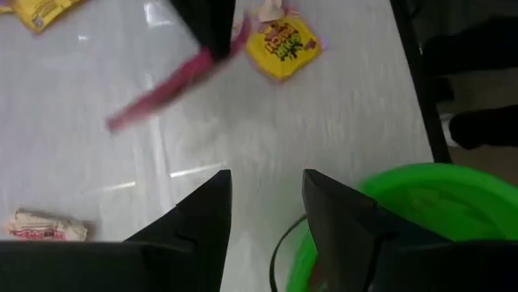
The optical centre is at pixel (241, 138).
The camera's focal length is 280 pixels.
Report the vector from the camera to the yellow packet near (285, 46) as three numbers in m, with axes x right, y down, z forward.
(0.044, -0.093, 0.287)
